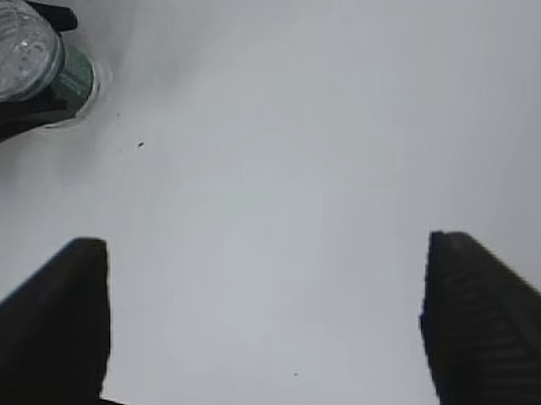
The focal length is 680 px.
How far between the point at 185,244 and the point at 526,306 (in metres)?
0.365

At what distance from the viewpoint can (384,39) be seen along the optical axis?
43.9 centimetres

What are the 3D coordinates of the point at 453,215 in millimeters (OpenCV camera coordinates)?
(114, 8, 423)

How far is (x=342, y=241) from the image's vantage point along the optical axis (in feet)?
1.415

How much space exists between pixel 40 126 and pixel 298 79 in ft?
0.557

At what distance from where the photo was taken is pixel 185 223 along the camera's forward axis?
44.7 centimetres

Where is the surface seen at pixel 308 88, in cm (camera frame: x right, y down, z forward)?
(2.5, -7.5, 44.4)

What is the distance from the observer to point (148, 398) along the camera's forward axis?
441 mm

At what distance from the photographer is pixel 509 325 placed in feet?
0.289

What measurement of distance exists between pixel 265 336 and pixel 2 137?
0.207 m

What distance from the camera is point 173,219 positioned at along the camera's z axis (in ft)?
1.472

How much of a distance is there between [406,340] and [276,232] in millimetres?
103

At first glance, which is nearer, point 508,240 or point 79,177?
point 508,240

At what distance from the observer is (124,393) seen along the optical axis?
0.444m

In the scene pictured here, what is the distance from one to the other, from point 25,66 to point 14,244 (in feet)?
0.457

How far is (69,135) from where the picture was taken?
0.465m

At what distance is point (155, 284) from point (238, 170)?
0.300 ft

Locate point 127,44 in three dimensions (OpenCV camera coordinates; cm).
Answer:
(-10.0, -11.0, 46.5)

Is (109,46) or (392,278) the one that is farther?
(109,46)

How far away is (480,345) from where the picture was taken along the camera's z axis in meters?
0.095
